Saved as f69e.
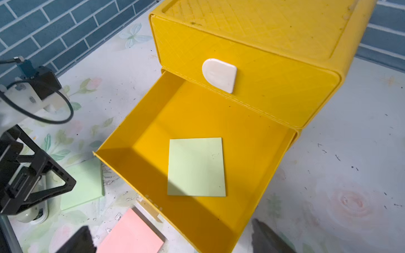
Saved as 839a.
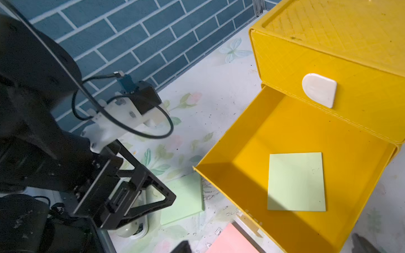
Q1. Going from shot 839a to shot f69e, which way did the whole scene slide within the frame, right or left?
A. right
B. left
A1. B

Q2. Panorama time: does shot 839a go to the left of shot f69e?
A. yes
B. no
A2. A

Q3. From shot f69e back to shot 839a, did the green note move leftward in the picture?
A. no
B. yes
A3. A

